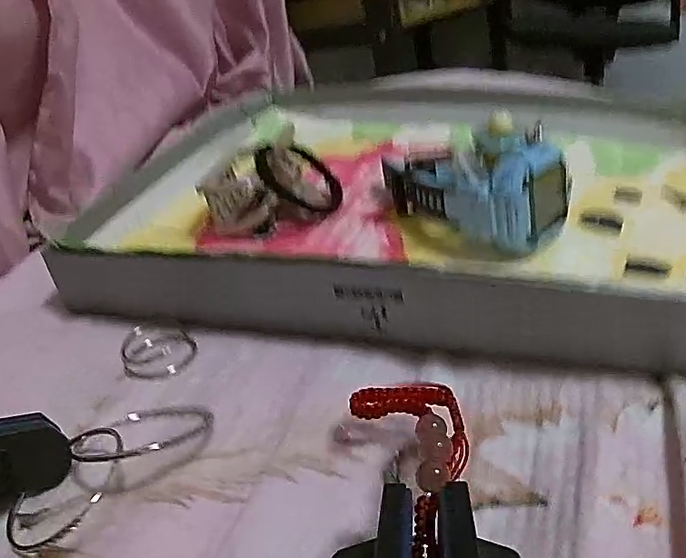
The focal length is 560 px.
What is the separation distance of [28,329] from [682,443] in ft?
0.894

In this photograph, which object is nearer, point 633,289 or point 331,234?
point 633,289

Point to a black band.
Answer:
[297,176]

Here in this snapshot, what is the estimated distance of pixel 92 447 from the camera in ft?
0.515

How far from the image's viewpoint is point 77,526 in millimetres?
128

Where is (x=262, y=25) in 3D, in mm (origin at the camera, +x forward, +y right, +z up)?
(948, -157, 467)

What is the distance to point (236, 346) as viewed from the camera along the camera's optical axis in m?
0.199

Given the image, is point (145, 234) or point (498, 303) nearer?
point (498, 303)

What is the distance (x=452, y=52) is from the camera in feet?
6.470

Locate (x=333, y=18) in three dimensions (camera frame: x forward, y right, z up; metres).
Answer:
(0.992, -0.030, 0.501)

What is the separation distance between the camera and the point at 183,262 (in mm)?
199

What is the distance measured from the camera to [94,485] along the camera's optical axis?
14.2cm

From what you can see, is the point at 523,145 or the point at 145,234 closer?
the point at 523,145

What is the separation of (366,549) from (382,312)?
0.319ft

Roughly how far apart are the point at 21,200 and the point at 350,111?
0.432 metres

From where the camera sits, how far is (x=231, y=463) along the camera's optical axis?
0.149 m

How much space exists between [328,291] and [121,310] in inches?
4.07

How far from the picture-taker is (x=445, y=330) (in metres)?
0.177
